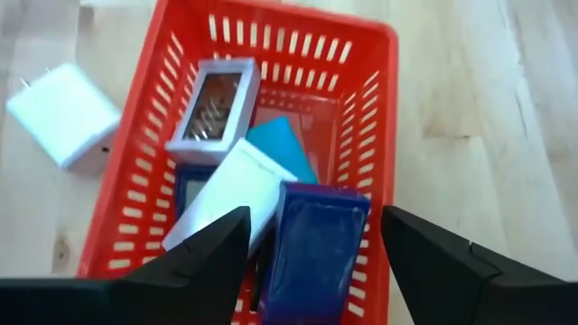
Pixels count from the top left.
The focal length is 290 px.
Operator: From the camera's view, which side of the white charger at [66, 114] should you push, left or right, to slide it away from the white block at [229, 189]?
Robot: Right.
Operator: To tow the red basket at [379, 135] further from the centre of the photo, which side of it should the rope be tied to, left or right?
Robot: Right.
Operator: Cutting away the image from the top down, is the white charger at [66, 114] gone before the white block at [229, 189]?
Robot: Yes.
